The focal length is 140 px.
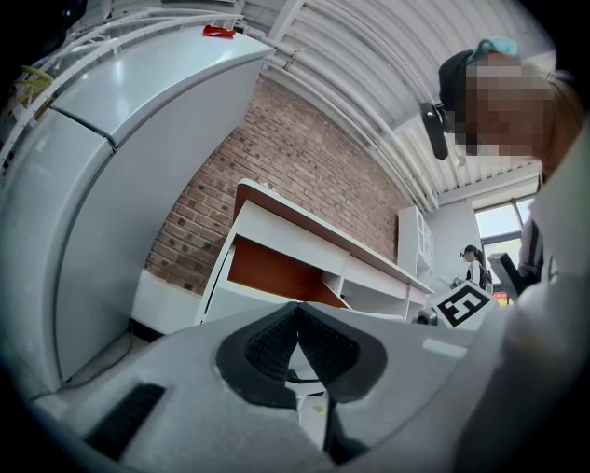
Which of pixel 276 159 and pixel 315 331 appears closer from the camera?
pixel 315 331

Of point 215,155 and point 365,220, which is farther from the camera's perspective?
point 365,220

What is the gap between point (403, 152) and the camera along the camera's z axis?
148.4cm

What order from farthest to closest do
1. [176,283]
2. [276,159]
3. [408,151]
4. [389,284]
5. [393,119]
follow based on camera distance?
[408,151] > [393,119] > [276,159] > [176,283] > [389,284]

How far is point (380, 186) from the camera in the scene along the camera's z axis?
5.622 ft

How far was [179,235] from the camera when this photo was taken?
0.642 meters

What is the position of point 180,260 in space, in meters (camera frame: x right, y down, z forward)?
(-0.613, 0.132, 0.629)

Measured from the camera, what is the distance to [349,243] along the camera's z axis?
34.6 cm

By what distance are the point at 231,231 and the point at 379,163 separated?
2.425m

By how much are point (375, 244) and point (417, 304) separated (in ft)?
2.656

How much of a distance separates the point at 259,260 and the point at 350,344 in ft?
1.186

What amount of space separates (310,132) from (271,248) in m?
1.442

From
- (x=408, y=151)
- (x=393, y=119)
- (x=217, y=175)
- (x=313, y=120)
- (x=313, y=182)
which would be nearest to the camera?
(x=217, y=175)

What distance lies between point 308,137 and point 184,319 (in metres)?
1.684

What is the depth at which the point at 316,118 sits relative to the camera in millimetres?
1324

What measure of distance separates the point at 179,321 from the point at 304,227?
31.41 inches

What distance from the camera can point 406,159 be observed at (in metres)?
1.586

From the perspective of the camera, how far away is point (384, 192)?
1742 mm

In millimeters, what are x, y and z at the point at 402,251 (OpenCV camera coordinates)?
(1332, 190, 1499)

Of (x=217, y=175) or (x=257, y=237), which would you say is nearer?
(x=257, y=237)

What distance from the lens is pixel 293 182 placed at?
3.390ft

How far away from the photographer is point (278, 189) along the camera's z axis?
964mm

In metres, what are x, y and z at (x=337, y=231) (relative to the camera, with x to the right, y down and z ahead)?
(0.100, -0.011, 0.320)
